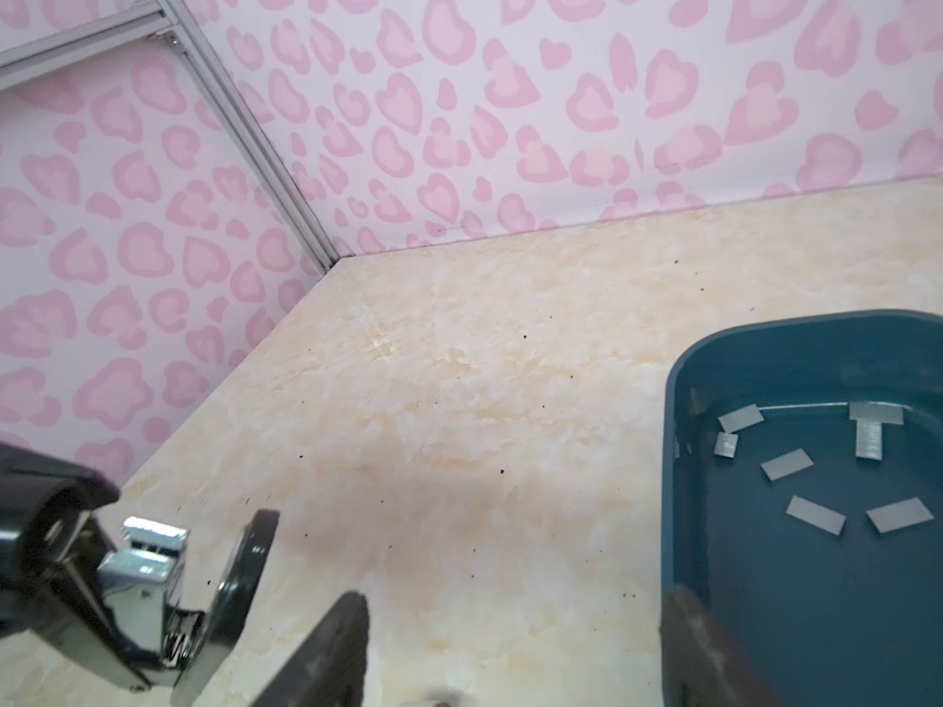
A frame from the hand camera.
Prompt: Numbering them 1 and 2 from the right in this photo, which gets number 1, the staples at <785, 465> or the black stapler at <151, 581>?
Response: the staples

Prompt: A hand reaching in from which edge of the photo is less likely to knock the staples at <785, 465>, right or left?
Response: left

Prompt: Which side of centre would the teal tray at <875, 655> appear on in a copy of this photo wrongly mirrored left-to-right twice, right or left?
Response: right

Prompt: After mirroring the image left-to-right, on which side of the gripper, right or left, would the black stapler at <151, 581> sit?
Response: right

